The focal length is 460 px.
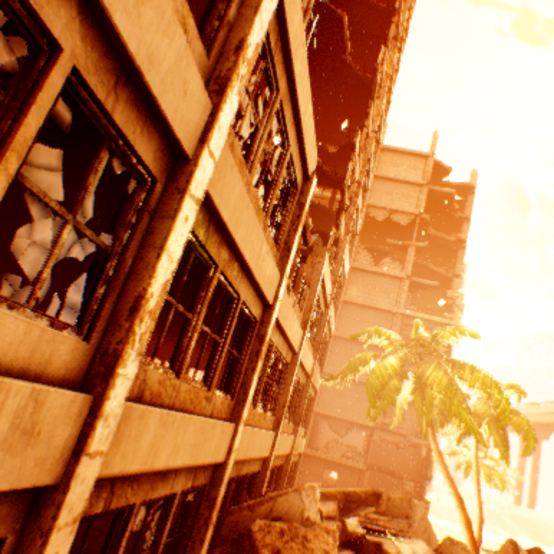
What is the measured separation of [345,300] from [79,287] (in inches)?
1027

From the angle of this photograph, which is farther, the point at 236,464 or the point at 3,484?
the point at 236,464

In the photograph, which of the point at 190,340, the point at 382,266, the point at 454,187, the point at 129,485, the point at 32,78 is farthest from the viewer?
the point at 454,187

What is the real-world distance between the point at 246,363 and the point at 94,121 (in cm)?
606

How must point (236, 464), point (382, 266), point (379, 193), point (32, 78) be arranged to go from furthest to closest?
point (379, 193)
point (382, 266)
point (236, 464)
point (32, 78)

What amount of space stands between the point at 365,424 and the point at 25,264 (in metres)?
27.7

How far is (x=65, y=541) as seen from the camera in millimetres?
3823

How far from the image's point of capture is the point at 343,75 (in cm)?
2291

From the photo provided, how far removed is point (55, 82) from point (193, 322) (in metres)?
3.56

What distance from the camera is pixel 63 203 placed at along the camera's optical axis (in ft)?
25.5

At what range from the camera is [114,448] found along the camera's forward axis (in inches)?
173

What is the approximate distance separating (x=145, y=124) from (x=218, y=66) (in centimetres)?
147

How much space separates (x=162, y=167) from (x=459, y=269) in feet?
140

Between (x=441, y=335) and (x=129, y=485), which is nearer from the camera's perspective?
(x=129, y=485)

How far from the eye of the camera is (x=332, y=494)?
15.3 metres

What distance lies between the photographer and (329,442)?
34.8m

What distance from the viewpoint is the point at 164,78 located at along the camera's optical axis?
3.86m

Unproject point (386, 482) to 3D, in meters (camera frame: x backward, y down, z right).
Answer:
(-42.00, 19.31, 10.44)

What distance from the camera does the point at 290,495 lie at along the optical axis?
9.65 metres

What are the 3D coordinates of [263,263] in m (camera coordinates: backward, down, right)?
(-7.97, -0.23, -0.19)

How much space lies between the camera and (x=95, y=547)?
9.79 m

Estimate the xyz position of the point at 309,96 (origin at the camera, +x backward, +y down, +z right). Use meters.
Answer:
(-8.51, -3.33, 0.64)

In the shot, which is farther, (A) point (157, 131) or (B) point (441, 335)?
(B) point (441, 335)
